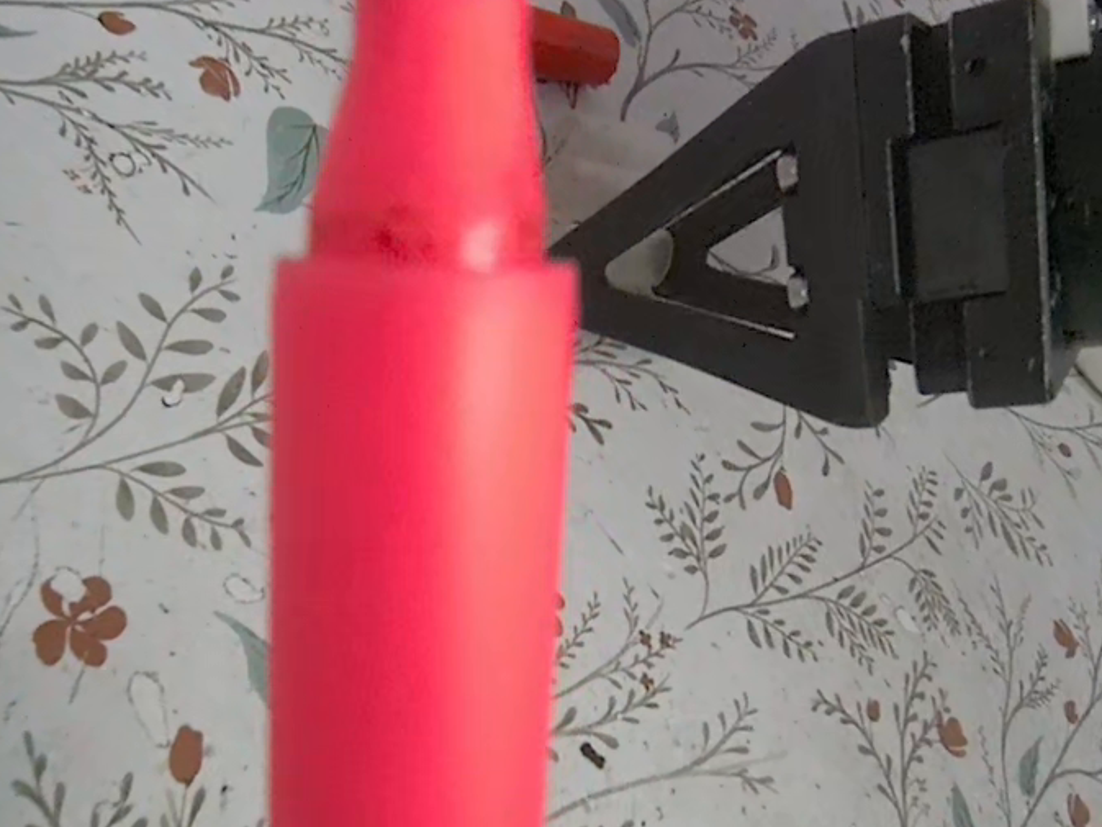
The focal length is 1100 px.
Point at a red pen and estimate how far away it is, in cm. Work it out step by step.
Location: (426, 303)
Edges: (271, 542), (561, 546)
Span in the image = √((561 − 271)² + (546 − 542)²) = 290 px
Real span ≈ 1.5 cm
Distance from the camera = focal length × real span / span in the image = 1100 × 1.5 / 290 = 5.7 cm
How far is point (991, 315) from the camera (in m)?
0.20
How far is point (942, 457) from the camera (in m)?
0.36
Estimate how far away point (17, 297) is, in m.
0.21
